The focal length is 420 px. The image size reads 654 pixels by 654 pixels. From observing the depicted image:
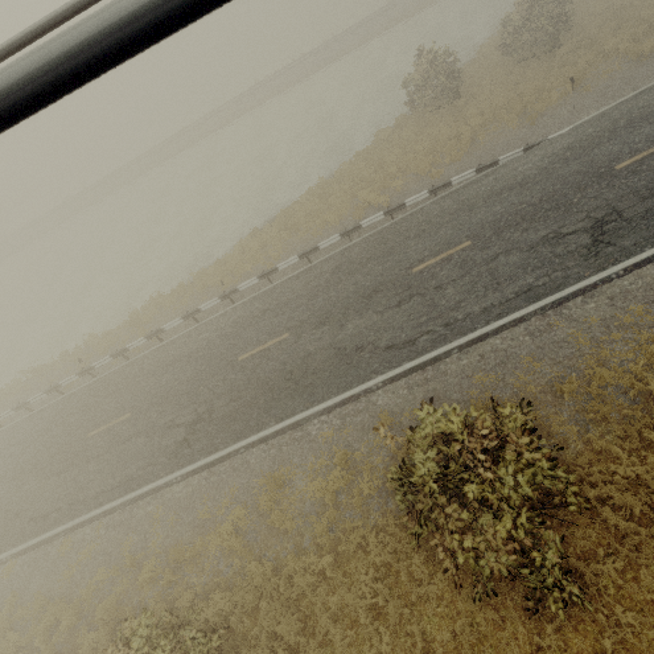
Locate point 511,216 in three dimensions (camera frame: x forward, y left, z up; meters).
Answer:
(14.74, -6.47, 3.92)

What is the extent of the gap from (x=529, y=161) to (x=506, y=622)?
15023mm

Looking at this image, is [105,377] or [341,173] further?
[341,173]

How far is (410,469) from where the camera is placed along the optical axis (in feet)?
26.5

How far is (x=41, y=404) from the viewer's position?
21.5 metres

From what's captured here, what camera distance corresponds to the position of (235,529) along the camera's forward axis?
12.3m

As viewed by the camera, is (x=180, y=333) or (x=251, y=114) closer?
(x=180, y=333)

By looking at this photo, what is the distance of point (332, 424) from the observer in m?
13.0

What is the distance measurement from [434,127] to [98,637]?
23923mm

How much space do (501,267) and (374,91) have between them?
72.5 ft

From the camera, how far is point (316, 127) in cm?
3026

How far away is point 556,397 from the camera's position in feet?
34.9

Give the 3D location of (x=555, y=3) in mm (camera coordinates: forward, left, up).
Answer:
(19898, -11105, 15774)

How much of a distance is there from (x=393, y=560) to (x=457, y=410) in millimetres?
4183

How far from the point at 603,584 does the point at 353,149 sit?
75.5 feet

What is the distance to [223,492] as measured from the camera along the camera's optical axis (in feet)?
43.5

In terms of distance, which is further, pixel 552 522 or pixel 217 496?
pixel 217 496

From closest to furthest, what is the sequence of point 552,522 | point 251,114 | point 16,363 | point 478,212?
point 552,522 < point 478,212 < point 16,363 < point 251,114

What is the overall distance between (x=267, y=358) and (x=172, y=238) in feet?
58.4

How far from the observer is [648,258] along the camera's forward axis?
11.7 m

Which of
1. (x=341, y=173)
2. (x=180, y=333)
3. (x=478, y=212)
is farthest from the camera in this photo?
(x=341, y=173)

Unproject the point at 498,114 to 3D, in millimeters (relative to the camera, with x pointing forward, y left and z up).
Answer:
(19207, -7947, 9895)
